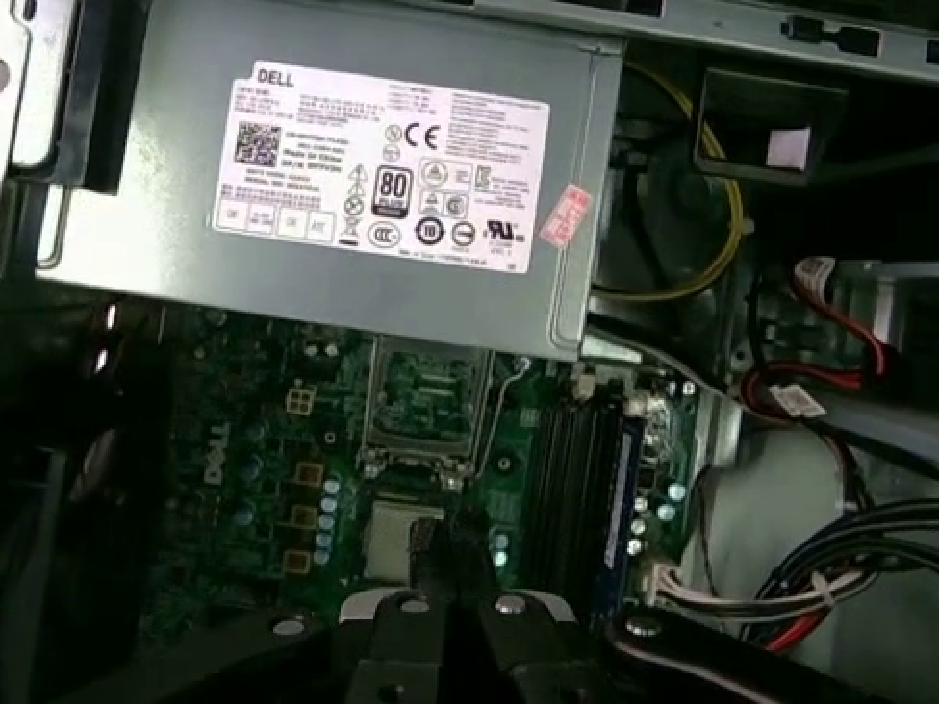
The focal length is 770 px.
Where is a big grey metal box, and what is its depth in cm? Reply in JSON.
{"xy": [397, 150], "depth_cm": 18.6}
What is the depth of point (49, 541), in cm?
18.2
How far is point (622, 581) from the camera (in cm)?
30.0
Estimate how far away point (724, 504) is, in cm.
34.1
